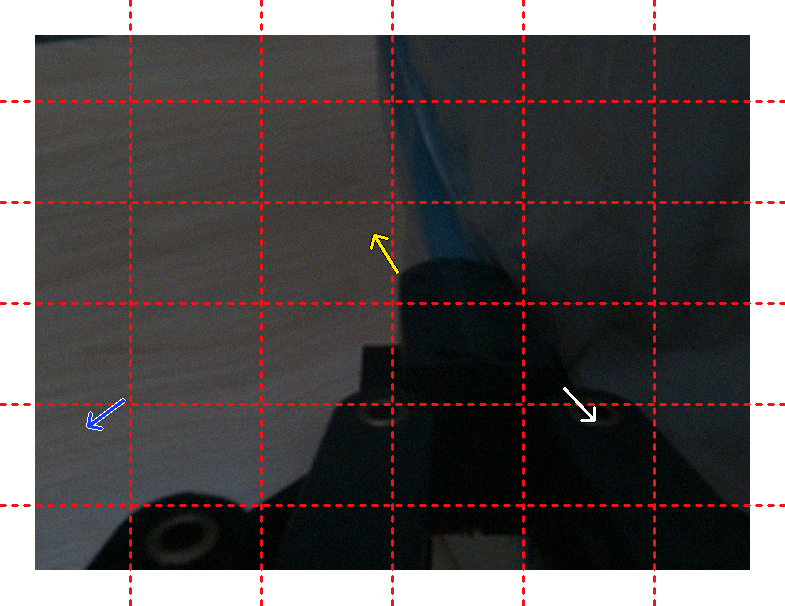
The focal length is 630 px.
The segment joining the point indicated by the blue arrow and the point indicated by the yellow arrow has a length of 12.9 centimetres.
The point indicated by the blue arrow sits 19.6 centimetres from the camera.
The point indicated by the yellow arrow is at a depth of 26.4 centimetres.
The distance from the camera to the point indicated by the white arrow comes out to 7.1 centimetres.
